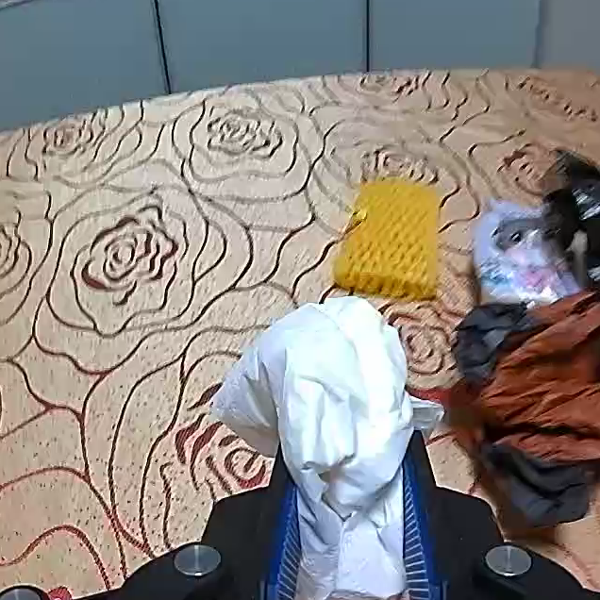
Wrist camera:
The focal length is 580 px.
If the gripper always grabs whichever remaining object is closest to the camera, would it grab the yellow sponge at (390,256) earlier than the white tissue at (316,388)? no
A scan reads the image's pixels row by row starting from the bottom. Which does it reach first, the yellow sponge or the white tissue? the white tissue
